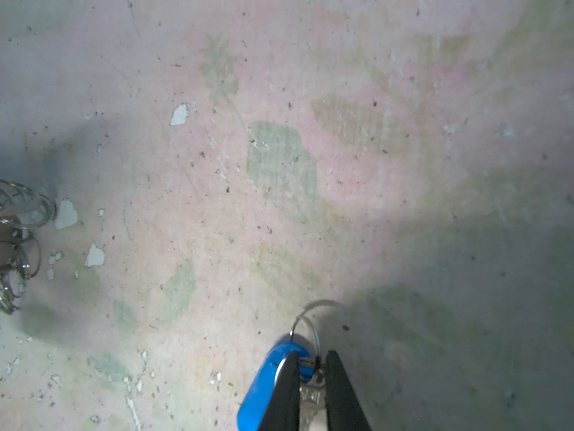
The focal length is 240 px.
Point (23,86) is how far from point (460,291), in cm? Digits only.
28.6
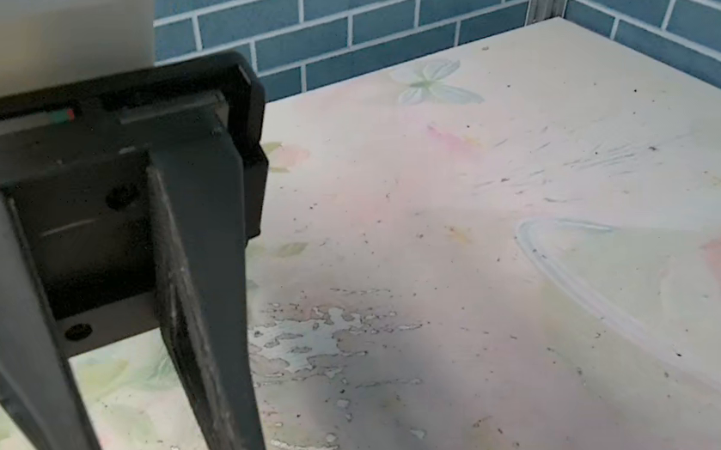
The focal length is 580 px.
Point (388,245) is how far from point (545,215), in cm? Digits only.
12.8
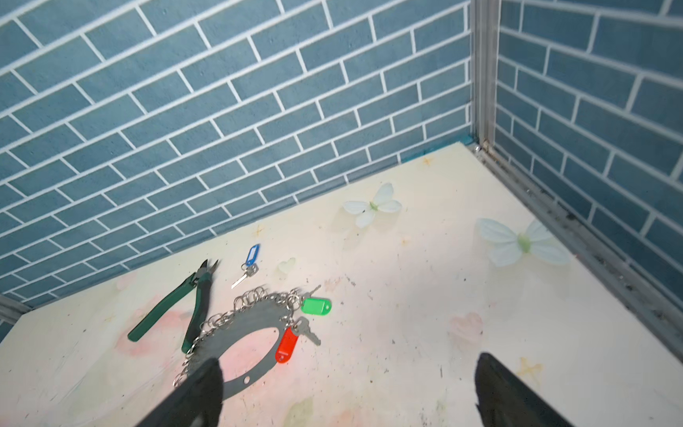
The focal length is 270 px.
Point (246,419) is how far from point (244,267), in cm? Digits only.
23.9
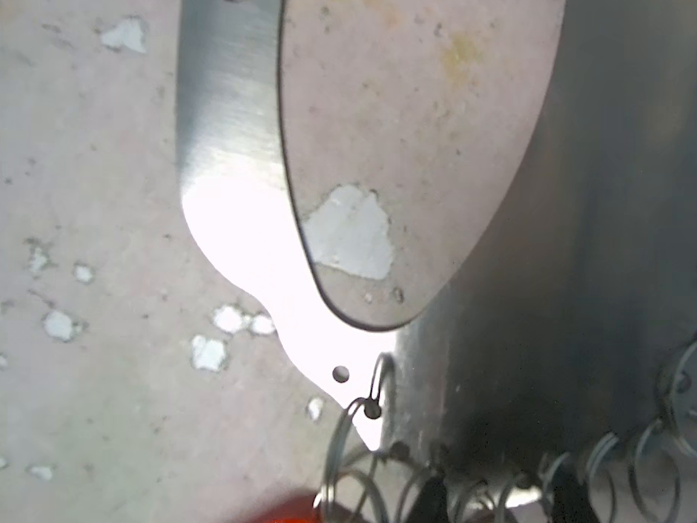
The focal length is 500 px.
Point (73,266) is how far from point (441,470), in cm? Digits only.
8.5
